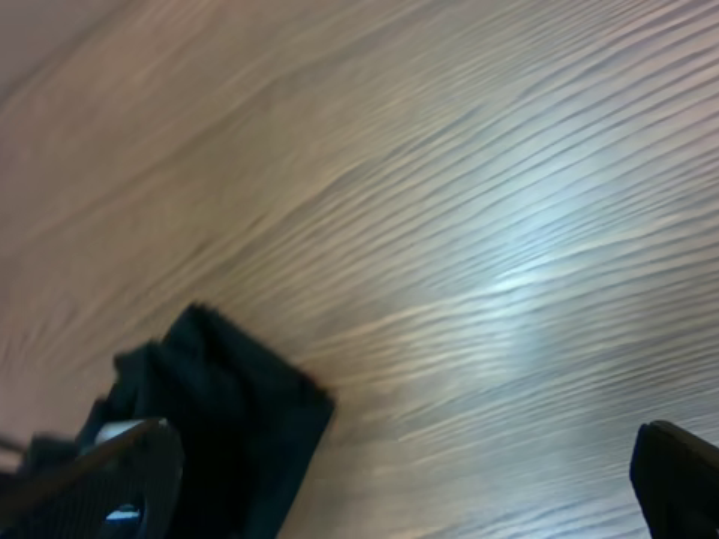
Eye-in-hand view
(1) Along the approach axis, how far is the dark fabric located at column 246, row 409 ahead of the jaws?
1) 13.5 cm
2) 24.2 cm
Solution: 2
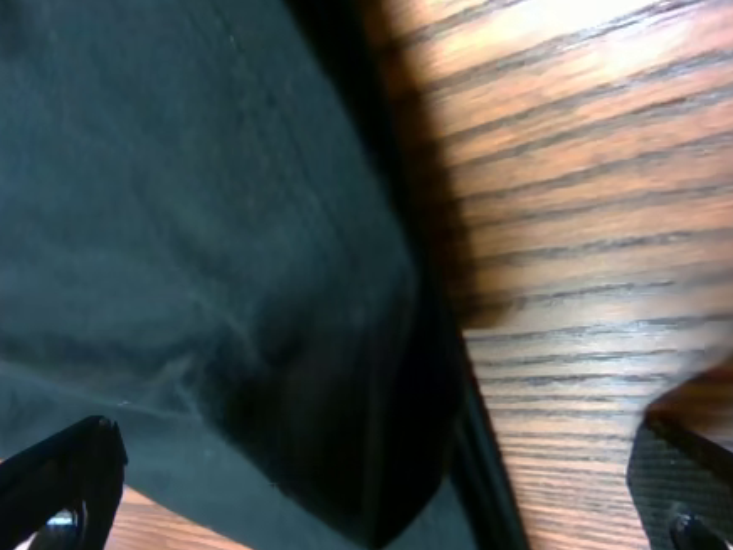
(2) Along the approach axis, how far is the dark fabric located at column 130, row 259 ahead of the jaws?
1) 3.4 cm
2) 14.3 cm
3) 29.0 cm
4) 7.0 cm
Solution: 4
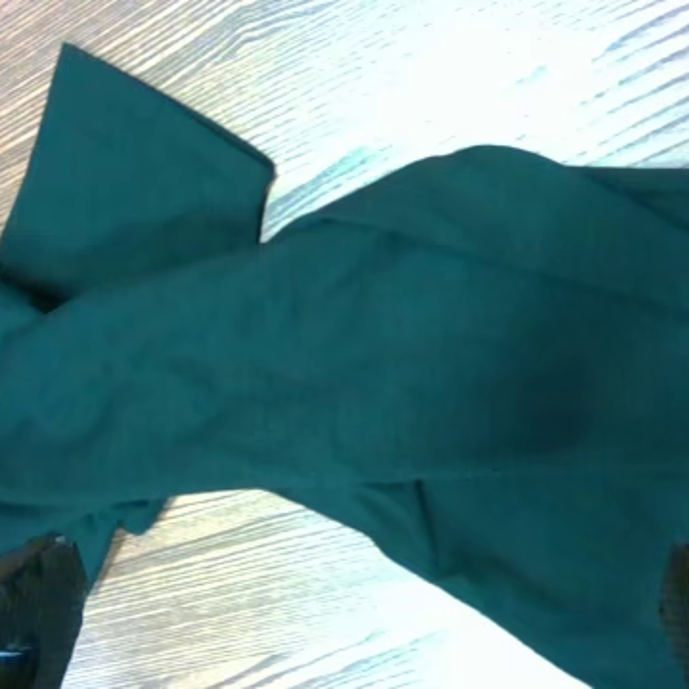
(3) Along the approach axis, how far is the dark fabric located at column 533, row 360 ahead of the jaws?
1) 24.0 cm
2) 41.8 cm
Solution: 1
